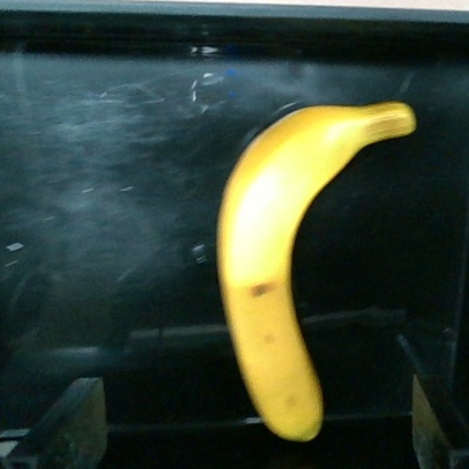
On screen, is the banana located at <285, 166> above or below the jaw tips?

Above.

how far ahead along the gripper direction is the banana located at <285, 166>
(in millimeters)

85

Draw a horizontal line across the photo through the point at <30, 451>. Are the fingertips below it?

No.

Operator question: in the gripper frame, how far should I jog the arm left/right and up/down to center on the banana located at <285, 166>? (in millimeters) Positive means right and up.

(6, 66)

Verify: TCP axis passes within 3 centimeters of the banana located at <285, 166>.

No.

